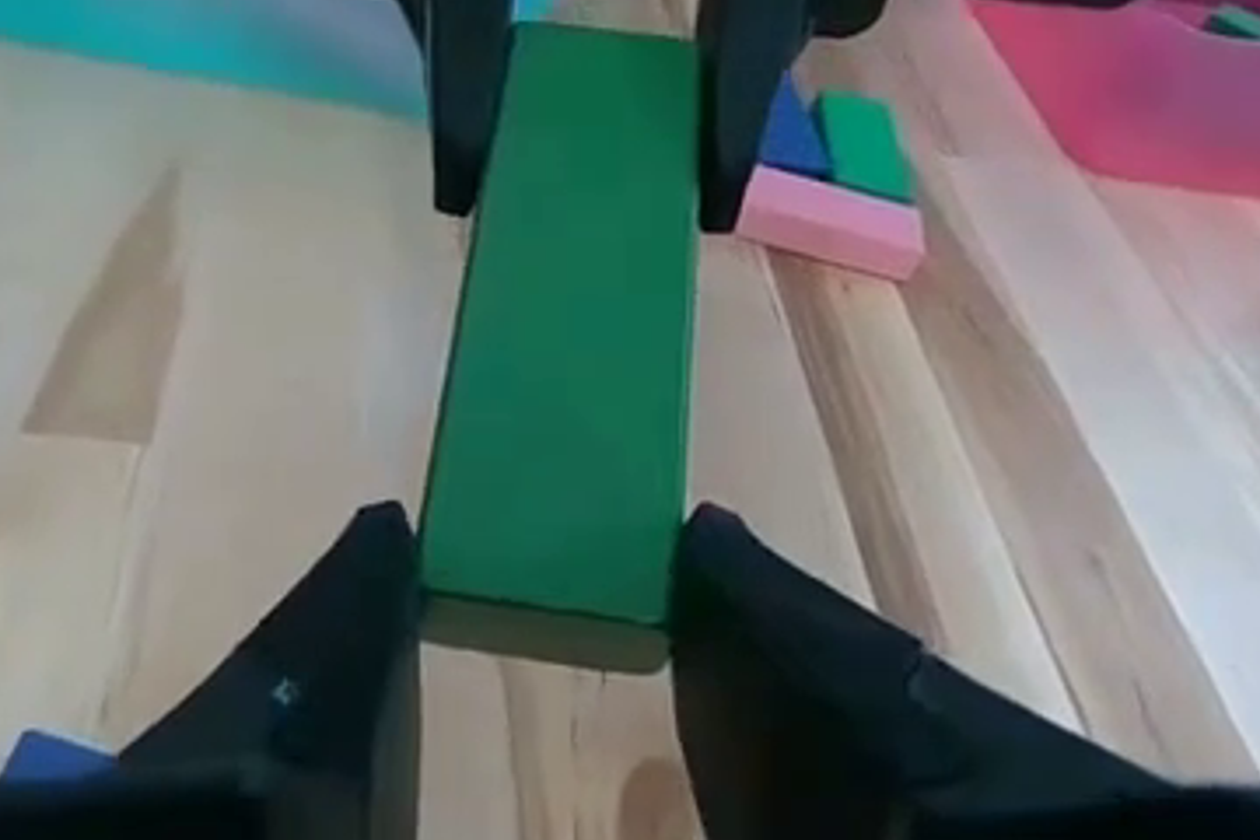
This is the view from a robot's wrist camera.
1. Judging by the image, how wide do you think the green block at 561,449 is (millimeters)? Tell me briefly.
Approximately 23 mm.
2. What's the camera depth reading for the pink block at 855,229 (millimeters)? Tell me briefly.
370 mm from the camera.
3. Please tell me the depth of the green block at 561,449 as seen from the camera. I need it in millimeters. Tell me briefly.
Maybe 105 mm.
